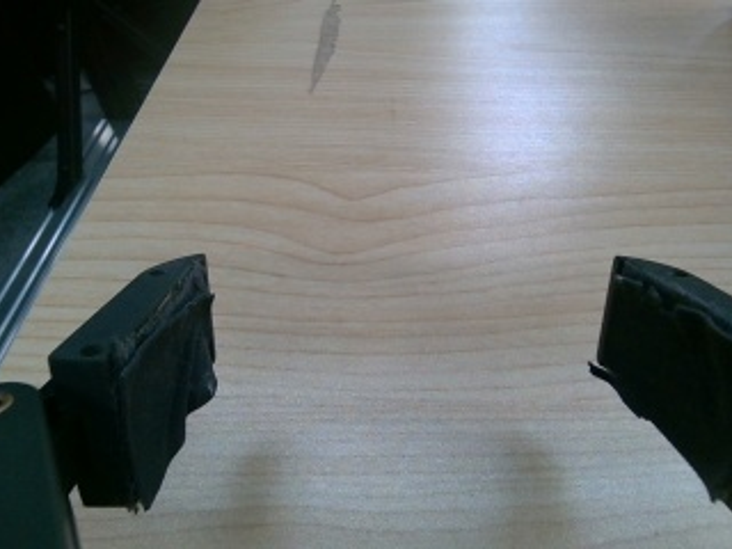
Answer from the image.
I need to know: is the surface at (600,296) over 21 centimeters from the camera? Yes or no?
No

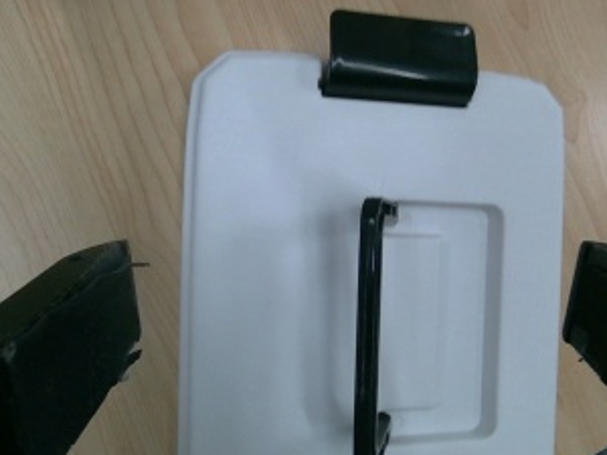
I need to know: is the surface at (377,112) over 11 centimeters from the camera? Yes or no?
Yes

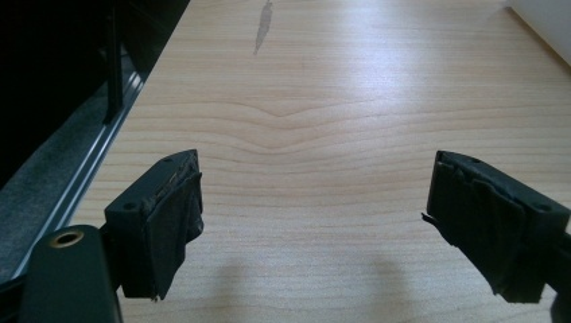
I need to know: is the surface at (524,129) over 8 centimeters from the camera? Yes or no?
Yes

